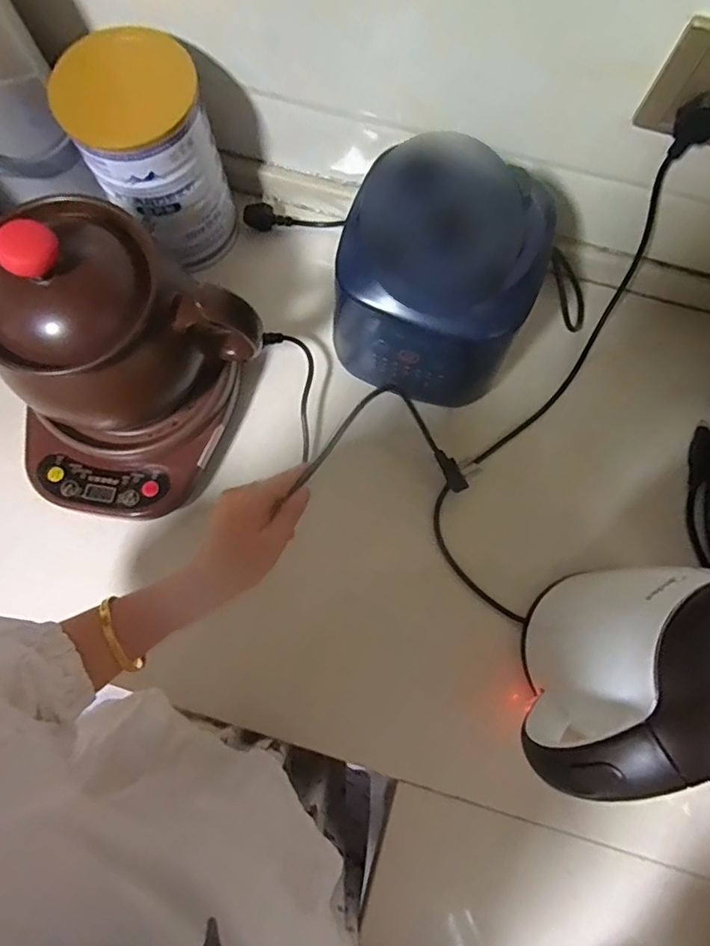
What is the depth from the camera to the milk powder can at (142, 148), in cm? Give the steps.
Edges: (83, 36), (226, 251)
Physical span across the line of sight ≈ 26.9 cm
Span in the image = sqrt((226 - 83)^2 + (251 - 36)^2) = 258 px
Focal length ≈ 550 px
Distance from the camera = focal length * physical span / span in the image = 550 * 26.9 / 258 = 57.3 cm
